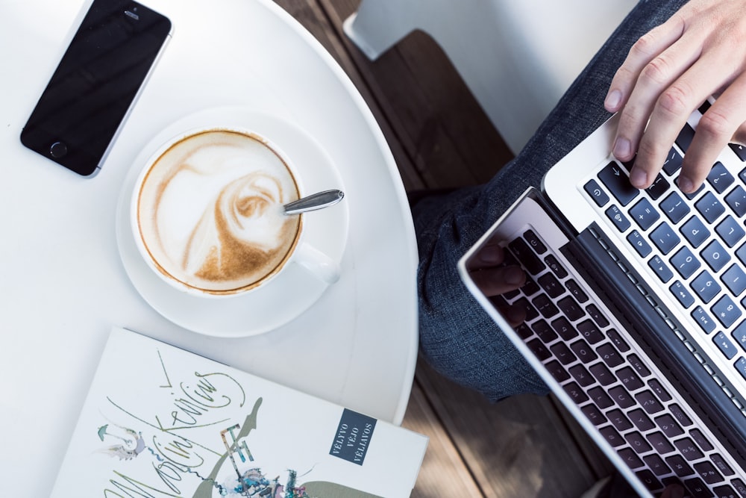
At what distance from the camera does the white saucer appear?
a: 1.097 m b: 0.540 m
b: 0.540 m

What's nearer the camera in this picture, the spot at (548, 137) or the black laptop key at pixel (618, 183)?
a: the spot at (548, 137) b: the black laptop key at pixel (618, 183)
b: the black laptop key at pixel (618, 183)

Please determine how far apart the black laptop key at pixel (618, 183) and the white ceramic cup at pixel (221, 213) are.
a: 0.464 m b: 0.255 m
b: 0.255 m

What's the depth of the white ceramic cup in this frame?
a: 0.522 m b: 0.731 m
a: 0.522 m

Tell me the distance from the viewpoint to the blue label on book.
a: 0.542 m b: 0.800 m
a: 0.542 m

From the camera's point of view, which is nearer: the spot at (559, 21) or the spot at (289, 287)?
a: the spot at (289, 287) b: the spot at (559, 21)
a: the spot at (289, 287)

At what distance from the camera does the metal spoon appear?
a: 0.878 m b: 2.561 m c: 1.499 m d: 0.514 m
d: 0.514 m

